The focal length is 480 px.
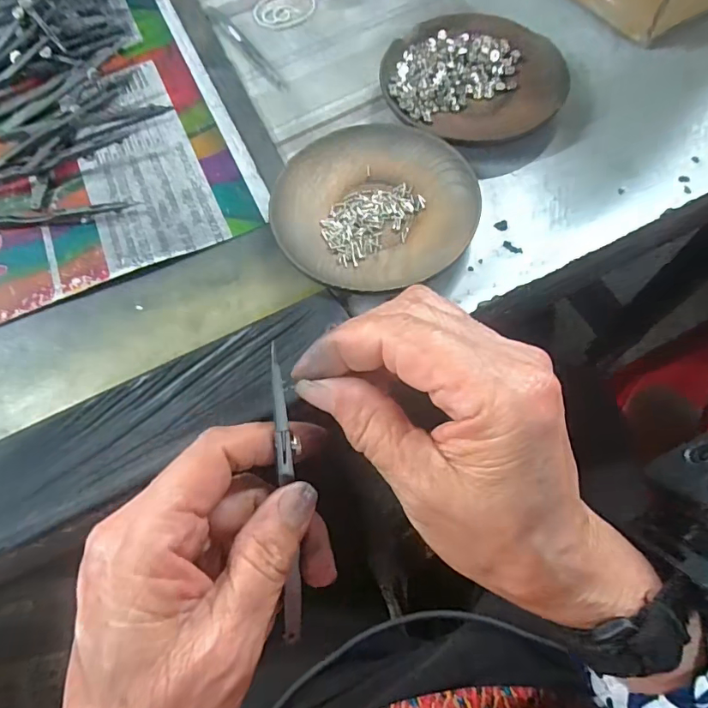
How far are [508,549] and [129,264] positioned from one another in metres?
0.241

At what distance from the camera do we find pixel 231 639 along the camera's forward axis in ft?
0.459

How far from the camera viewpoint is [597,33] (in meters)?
0.342

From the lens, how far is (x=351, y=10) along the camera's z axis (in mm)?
365

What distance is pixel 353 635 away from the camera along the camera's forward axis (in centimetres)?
32.8

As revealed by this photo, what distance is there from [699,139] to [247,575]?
0.355 meters

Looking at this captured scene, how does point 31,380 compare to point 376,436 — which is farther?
point 31,380

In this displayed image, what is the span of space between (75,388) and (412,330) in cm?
19.3

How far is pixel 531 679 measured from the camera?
1.009 feet

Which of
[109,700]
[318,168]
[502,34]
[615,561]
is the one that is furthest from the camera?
[502,34]

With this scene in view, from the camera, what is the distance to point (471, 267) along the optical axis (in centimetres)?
26.7

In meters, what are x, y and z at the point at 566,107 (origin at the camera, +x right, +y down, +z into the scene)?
(0.137, -0.160, 0.311)

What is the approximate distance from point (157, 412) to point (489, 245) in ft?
0.650

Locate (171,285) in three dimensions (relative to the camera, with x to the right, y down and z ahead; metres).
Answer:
(-0.103, -0.039, 0.270)

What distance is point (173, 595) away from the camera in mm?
142

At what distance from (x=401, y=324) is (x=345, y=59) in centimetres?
28.3

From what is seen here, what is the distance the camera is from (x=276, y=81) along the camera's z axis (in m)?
0.336

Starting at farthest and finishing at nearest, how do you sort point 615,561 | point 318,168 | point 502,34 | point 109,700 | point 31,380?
1. point 502,34
2. point 318,168
3. point 31,380
4. point 615,561
5. point 109,700

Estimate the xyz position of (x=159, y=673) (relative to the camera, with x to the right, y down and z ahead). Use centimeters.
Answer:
(-5.3, 8.8, 13.2)

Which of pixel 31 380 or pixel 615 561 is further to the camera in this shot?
pixel 31 380

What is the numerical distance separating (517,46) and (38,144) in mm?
317

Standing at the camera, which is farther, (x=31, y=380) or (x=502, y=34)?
(x=502, y=34)

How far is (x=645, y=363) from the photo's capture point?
674mm
